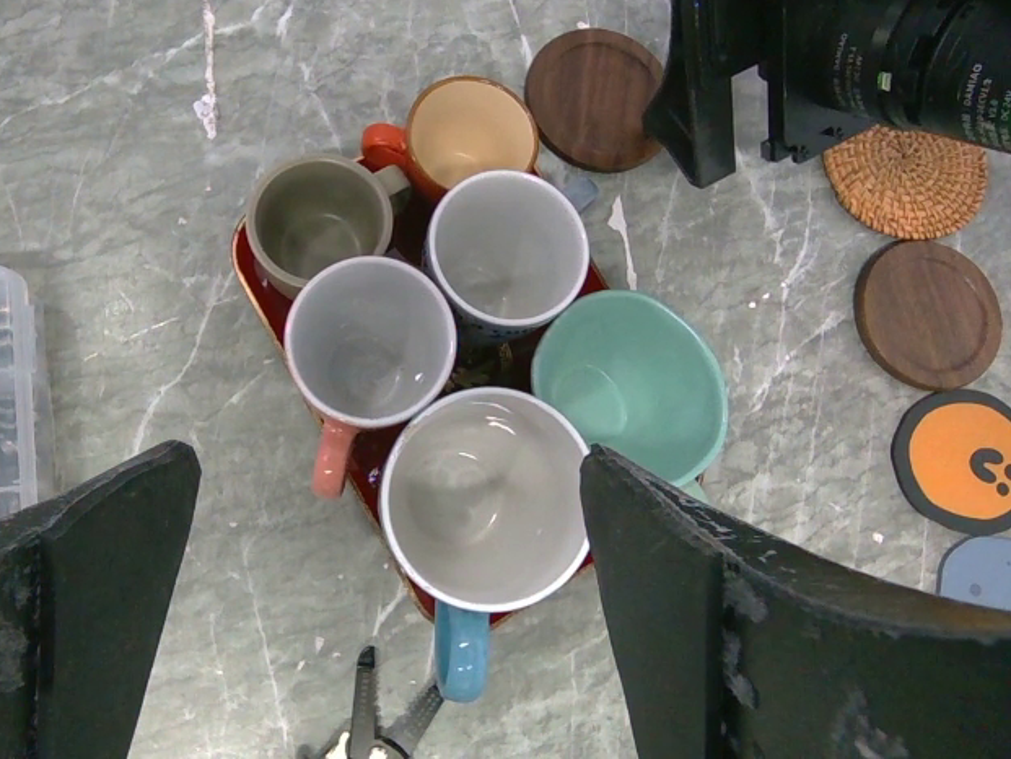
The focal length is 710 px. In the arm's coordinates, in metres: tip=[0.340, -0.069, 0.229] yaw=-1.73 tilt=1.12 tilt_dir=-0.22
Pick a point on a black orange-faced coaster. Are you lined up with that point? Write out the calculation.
Black orange-faced coaster: at (964, 450)
Going straight down, the gripper lands at: (350, 501)
Offset right in the picture ≈ 0.349 m
Offset up in the picture ≈ 0.034 m
Picture right, in the arm's axes = (cos(yaw), sin(yaw)) = (cos(-1.73), sin(-1.73)) = (-0.159, -0.987)
Picture up, in the arm's axes = (-sin(yaw), cos(yaw)) = (0.987, -0.159)
Move = offset right × picture right + offset up × picture up = 0.349 × (-0.159, -0.987) + 0.034 × (0.987, -0.159) = (-0.022, -0.350) m
Target = tip + move = (0.340, -0.069) + (-0.022, -0.350) = (0.318, -0.419) m
Distance to move = √((-0.022)² + (-0.350)²) = 0.351 m
Lined up (within 0.02 m)? 0.351 ≥ 0.02, so no
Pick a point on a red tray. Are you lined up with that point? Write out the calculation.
Red tray: at (498, 367)
Going straight down, the gripper lands at: (350, 501)
Offset right in the picture ≈ 0.076 m
Offset up in the picture ≈ 0.071 m
Picture right, in the arm's axes = (cos(yaw), sin(yaw)) = (cos(-1.73), sin(-1.73)) = (-0.159, -0.987)
Picture up, in the arm's axes = (-sin(yaw), cos(yaw)) = (0.987, -0.159)
Move = offset right × picture right + offset up × picture up = 0.076 × (-0.159, -0.987) + 0.071 × (0.987, -0.159) = (0.058, -0.086) m
Target = tip + move = (0.340, -0.069) + (0.058, -0.086) = (0.398, -0.155) m
Distance to move = √(0.058² + (-0.086)²) = 0.104 m
Lined up (within 0.02 m)? 0.104 ≥ 0.02, so no
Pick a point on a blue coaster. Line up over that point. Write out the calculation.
Blue coaster: at (997, 575)
Going straight down, the gripper lands at: (350, 501)
Offset right in the picture ≈ 0.359 m
Offset up in the picture ≈ -0.036 m
Picture right, in the arm's axes = (cos(yaw), sin(yaw)) = (cos(-1.73), sin(-1.73)) = (-0.159, -0.987)
Picture up, in the arm's axes = (-sin(yaw), cos(yaw)) = (0.987, -0.159)
Move = offset right × picture right + offset up × picture up = 0.359 × (-0.159, -0.987) + (-0.036) × (0.987, -0.159) = (-0.093, -0.349) m
Target = tip + move = (0.340, -0.069) + (-0.093, -0.349) = (0.247, -0.418) m
Distance to move = √((-0.093)² + (-0.349)²) = 0.361 m
Lined up before moving (within 0.02 m)? 0.361 ≥ 0.02, so no
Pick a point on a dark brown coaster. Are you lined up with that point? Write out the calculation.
Dark brown coaster: at (595, 75)
Going straight down, the gripper lands at: (350, 501)
Offset right in the picture ≈ 0.135 m
Offset up in the picture ≈ 0.246 m
Picture right, in the arm's axes = (cos(yaw), sin(yaw)) = (cos(-1.73), sin(-1.73)) = (-0.159, -0.987)
Picture up, in the arm's axes = (-sin(yaw), cos(yaw)) = (0.987, -0.159)
Move = offset right × picture right + offset up × picture up = 0.135 × (-0.159, -0.987) + 0.246 × (0.987, -0.159) = (0.221, -0.172) m
Target = tip + move = (0.340, -0.069) + (0.221, -0.172) = (0.561, -0.241) m
Distance to move = √(0.221² + (-0.172)²) = 0.280 m
Lined up (within 0.02 m)? 0.280 ≥ 0.02, so no
